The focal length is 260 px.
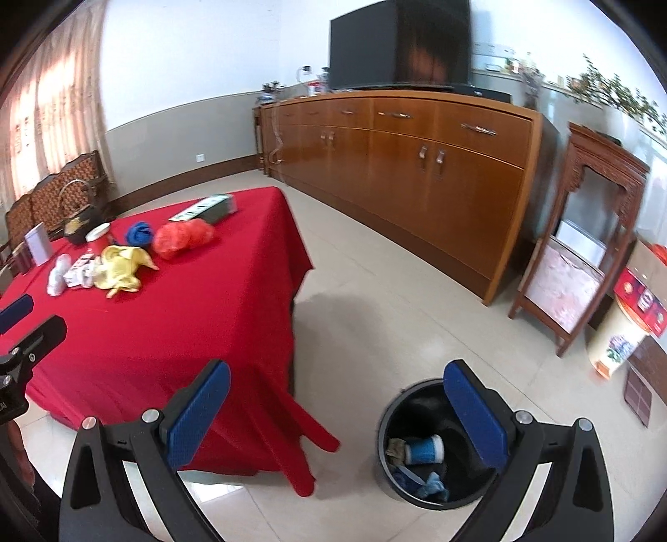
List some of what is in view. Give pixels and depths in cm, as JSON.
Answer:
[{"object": "black bin", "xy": [421, 446], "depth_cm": 47.6}]

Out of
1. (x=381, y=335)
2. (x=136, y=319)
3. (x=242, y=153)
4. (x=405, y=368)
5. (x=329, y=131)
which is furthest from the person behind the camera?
(x=242, y=153)

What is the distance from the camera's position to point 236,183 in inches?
90.55

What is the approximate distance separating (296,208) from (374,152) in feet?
2.358

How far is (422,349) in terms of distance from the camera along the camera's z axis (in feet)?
2.541

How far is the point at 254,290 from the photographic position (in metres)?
0.300

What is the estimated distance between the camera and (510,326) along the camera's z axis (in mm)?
830

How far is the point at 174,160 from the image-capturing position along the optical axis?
212.5 cm

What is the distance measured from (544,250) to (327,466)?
0.936 metres

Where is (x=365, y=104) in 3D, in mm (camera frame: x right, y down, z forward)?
(143, -907, 1026)

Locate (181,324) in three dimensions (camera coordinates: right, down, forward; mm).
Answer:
(-170, 40, 242)

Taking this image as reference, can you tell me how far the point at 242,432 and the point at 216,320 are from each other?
6.60 inches

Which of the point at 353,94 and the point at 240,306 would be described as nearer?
the point at 240,306

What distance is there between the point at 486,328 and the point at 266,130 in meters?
2.366

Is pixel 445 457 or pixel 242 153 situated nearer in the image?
pixel 445 457

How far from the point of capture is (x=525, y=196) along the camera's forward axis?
2.072 feet

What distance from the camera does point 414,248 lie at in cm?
118.0

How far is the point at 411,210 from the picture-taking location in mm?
1102
